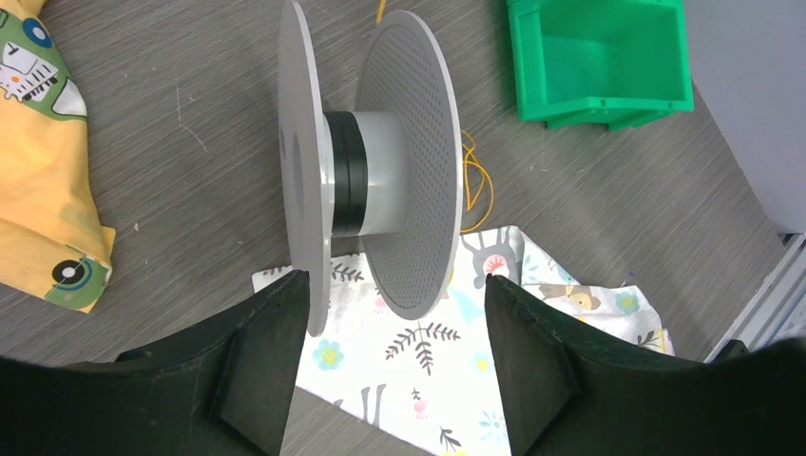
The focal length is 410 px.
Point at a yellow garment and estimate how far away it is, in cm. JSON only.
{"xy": [57, 241], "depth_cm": 26.2}
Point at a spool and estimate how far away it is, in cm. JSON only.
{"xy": [371, 157], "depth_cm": 23.5}
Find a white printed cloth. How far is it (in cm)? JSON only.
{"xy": [404, 370], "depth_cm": 37.4}
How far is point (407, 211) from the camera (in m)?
0.24
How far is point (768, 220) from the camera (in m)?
0.57
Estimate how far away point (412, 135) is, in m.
0.23
